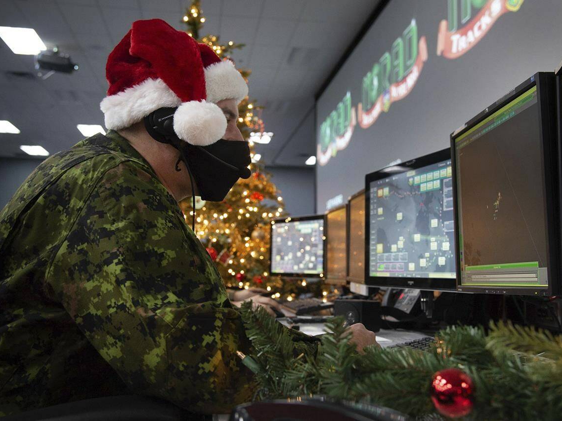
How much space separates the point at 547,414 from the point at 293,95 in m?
6.69

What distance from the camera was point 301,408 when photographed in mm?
334

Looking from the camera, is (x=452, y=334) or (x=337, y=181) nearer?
(x=452, y=334)

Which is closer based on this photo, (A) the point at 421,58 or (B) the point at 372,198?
(B) the point at 372,198

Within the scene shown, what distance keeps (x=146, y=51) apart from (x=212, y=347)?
2.30 ft

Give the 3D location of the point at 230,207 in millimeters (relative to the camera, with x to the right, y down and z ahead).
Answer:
(-393, -23, 3730)

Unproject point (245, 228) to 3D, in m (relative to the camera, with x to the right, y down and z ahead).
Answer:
(-0.28, 0.15, 3.84)

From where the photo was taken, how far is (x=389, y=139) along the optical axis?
4048mm

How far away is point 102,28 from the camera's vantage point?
16.2 feet

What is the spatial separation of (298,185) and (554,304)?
10.5m

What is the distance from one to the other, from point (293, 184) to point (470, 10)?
8864 mm

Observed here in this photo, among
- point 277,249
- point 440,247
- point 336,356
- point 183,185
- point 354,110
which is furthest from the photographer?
point 354,110

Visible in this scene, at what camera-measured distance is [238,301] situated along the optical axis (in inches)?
93.3

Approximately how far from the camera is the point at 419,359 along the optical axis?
1.34 ft

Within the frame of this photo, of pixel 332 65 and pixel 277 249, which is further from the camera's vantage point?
pixel 332 65

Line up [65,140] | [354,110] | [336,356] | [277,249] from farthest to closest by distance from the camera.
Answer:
[65,140] → [354,110] → [277,249] → [336,356]

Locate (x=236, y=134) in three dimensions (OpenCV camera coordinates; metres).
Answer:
(-0.11, -0.19, 1.21)

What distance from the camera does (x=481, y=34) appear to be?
265 cm

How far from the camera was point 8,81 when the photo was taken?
6.23 metres

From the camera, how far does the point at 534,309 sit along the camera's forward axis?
110cm

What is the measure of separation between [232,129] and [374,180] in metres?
0.77

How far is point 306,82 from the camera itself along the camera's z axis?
20.6ft

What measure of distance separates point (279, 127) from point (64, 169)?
7547 millimetres
